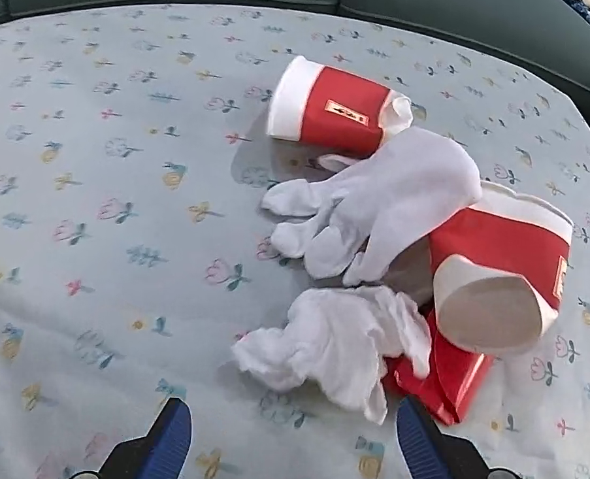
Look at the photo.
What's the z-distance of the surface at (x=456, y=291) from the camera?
6.2 inches.
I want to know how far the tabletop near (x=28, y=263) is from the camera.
7.8 inches.
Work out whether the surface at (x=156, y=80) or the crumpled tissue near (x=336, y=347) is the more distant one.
The surface at (x=156, y=80).
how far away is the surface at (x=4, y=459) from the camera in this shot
5.5 inches.
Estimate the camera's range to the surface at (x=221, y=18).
13.8 inches.
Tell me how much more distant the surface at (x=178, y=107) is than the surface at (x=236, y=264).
2.4 inches.
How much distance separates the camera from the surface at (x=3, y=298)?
7.2 inches.
